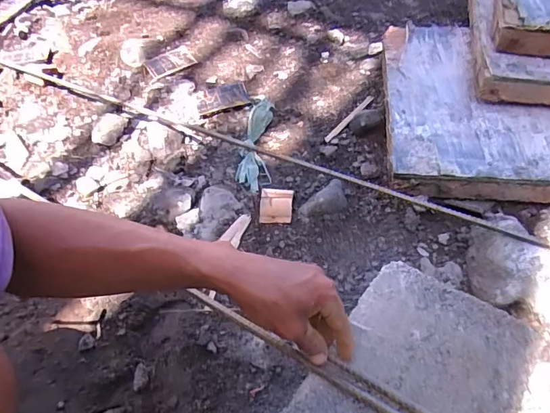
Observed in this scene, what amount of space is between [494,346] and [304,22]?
0.915m

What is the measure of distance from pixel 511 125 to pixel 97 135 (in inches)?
30.74

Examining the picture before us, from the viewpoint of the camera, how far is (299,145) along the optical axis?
0.850 metres

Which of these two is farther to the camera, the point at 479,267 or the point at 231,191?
the point at 231,191

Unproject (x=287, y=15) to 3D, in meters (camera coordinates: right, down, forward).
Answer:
(0.031, -0.493, 1.108)

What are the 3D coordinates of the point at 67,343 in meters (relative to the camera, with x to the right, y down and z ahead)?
(-0.291, 0.192, 0.601)

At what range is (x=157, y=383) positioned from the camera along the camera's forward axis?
1.858 ft

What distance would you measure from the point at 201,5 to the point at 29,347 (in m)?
0.910

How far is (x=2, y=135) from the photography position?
899 millimetres

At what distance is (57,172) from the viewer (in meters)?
0.828

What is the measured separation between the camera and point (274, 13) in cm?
110.9

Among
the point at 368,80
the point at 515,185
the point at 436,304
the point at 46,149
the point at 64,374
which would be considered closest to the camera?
the point at 436,304

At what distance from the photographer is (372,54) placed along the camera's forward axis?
1.011 meters

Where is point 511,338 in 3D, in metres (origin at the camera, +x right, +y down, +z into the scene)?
(0.240, 0.134, 0.434)

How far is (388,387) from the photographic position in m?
0.412

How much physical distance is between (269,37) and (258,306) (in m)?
0.847

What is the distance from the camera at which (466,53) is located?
0.870m

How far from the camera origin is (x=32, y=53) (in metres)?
1.060

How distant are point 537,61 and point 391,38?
29.8 cm

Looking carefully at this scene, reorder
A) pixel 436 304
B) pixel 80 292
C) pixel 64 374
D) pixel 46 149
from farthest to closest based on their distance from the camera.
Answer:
pixel 46 149 > pixel 64 374 > pixel 436 304 > pixel 80 292

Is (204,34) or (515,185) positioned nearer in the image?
(515,185)

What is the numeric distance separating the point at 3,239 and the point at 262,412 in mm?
355
